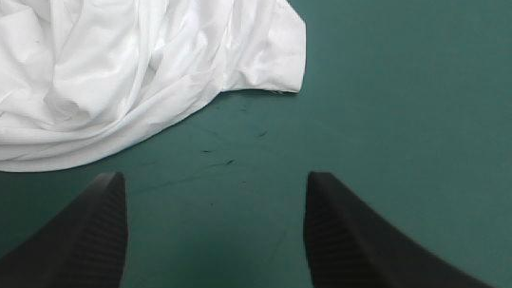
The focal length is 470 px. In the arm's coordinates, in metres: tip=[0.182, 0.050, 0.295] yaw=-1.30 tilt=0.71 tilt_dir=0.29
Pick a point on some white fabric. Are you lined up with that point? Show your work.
White fabric: at (143, 9)
Where the gripper would land if lowered vertically: (211, 234)
Error right in the image ≈ -0.055 m
Error up in the image ≈ 0.165 m
Image right, in the arm's axes = (cos(yaw), sin(yaw)) = (cos(-1.30), sin(-1.30)) = (0.267, -0.964)
Image up, in the arm's axes = (-sin(yaw), cos(yaw)) = (0.964, 0.267)
Move = error right × image right + error up × image up = -0.055 × (0.267, -0.964) + 0.165 × (0.964, 0.267) = (0.144, 0.097) m
Target = tip + move = (0.182, 0.050) + (0.144, 0.097) = (0.326, 0.147) m
Distance to move = √(0.144² + 0.097²) = 0.174 m
Lined up (within 0.02 m)? 0.174 ≥ 0.02, so no
